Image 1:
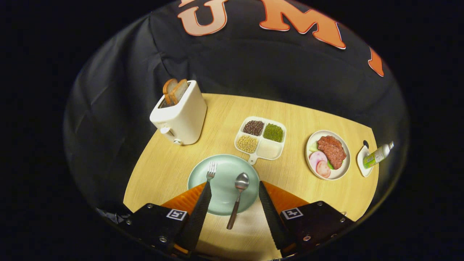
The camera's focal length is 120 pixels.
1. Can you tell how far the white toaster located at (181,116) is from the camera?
30.0 cm
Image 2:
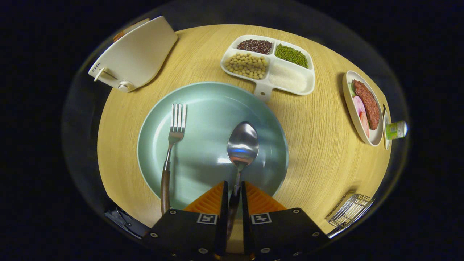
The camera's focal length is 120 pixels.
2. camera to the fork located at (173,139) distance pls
15.7 cm
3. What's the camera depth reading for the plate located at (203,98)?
15.8 cm
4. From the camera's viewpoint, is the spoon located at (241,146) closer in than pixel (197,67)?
yes
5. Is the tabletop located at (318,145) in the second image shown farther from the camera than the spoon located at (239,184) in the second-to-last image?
no
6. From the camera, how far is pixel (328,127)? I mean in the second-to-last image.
40.9 cm
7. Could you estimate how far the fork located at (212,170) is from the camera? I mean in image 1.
34.6 cm
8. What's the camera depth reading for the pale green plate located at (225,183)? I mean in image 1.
32.0 cm
